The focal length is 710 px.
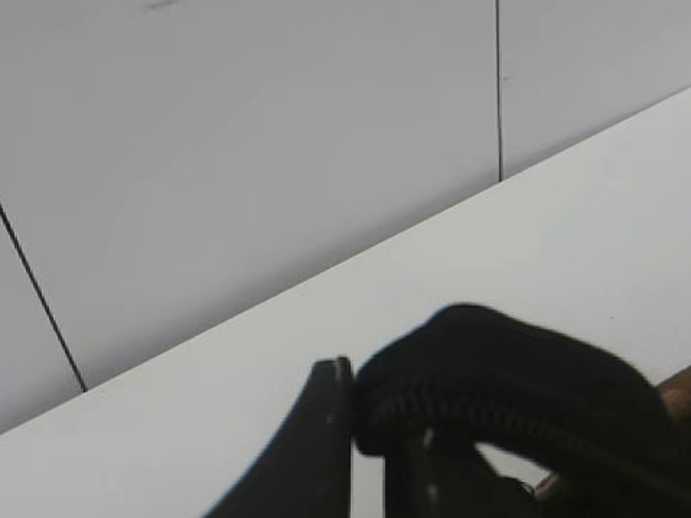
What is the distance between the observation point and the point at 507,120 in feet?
1.968

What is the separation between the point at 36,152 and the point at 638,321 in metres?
0.370

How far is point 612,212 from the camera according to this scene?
54.5 cm

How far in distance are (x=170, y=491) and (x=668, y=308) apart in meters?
0.316

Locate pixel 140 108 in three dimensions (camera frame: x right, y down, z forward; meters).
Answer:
(-0.121, -0.089, 0.419)

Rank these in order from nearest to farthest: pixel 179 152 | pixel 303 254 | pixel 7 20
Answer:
1. pixel 7 20
2. pixel 179 152
3. pixel 303 254

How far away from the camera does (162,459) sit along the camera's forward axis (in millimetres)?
403

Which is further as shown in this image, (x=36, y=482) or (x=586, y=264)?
(x=586, y=264)

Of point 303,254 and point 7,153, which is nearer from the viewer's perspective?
point 7,153

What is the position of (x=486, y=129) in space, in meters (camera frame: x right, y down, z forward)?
(0.119, -0.109, 0.589)

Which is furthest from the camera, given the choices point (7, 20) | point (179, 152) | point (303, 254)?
point (303, 254)

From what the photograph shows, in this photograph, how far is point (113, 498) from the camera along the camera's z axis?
1.268 feet

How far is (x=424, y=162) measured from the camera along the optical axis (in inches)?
22.26

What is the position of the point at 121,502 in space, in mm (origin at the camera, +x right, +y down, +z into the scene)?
(-117, 127, 383)

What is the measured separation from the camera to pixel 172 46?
0.414 metres

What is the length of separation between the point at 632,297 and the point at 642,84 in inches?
12.23

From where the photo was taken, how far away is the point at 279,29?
0.447m

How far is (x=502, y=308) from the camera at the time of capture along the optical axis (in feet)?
1.538

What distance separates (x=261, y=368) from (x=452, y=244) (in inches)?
7.00

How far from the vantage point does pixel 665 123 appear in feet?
2.144

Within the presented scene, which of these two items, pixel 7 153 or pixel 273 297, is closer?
pixel 7 153

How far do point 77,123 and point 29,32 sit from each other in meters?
0.054

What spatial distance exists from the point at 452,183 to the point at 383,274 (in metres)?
0.124
